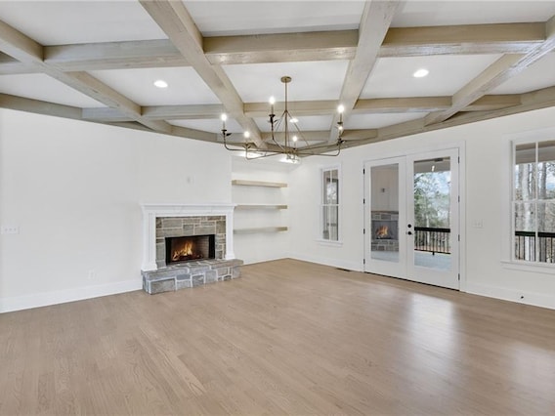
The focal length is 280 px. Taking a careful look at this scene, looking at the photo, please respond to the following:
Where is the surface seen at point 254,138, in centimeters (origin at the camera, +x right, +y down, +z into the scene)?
(-43, -132, 531)

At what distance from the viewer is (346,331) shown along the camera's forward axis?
3.12m

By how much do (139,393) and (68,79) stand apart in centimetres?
317

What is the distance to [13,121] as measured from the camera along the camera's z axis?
3.88 m

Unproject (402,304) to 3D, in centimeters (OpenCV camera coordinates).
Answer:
(177, 137, 396)

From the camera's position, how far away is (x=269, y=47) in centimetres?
248

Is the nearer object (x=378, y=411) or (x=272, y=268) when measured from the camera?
(x=378, y=411)

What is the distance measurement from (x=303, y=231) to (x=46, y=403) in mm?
5882

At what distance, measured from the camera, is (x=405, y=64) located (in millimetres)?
2966

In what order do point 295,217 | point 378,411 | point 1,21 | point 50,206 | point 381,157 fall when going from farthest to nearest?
point 295,217, point 381,157, point 50,206, point 1,21, point 378,411

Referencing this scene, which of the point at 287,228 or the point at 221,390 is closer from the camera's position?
the point at 221,390

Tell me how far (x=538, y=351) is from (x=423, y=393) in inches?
59.6

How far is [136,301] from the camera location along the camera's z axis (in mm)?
4231

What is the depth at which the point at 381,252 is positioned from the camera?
568cm

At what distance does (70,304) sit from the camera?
411cm

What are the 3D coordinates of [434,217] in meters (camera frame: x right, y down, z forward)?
(2.77, 0.16, 4.90)

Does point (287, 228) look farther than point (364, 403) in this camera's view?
Yes

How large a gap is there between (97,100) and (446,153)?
534 cm

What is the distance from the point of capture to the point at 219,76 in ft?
9.80

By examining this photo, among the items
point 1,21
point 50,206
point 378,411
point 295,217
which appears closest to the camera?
point 378,411

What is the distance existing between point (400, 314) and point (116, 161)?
15.9 ft

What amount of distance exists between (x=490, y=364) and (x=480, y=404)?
655 mm

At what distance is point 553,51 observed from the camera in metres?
2.54
